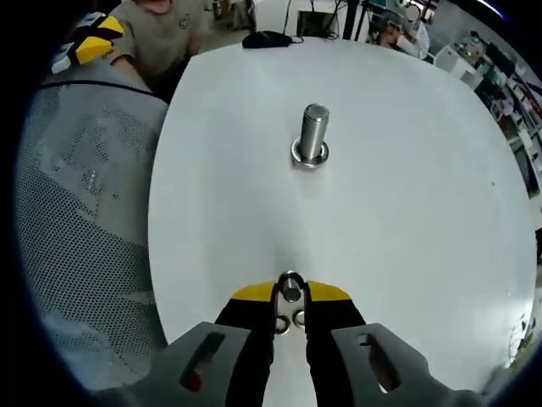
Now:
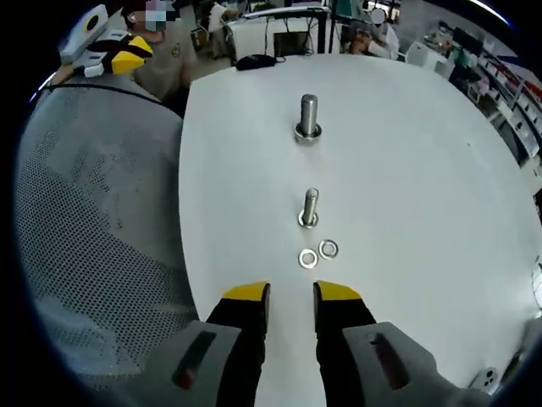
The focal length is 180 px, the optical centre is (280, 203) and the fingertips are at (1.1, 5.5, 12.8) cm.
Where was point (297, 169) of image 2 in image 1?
[291, 198]
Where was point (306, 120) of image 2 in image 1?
[309, 142]
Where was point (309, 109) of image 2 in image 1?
[315, 129]
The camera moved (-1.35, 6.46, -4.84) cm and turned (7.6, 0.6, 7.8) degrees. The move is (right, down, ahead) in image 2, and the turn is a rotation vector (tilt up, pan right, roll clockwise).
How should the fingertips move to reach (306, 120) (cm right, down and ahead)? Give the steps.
Match in image 1: (309, 142)
Lens distortion: too large to triangulate
Depth by eye ≈ 19.9 cm
Right of the camera ≈ 3.1 cm
Down from the camera ≈ -9.9 cm
From the fingertips = (right, down, depth) - fingertips = (3.1, -9.9, 19.9) - (1.1, 5.5, 12.8) = (2.0, -15.4, 7.1) cm
Between the fingers? no
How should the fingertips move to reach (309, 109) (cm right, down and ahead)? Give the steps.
Match in image 1: (315, 129)
Lens distortion: too large to triangulate
Depth by eye ≈ 18.4 cm
Right of the camera ≈ 3.3 cm
Down from the camera ≈ -10.7 cm
From the fingertips = (right, down, depth) - fingertips = (3.3, -10.7, 18.4) - (1.1, 5.5, 12.8) = (2.2, -16.2, 5.6) cm
Between the fingers? no
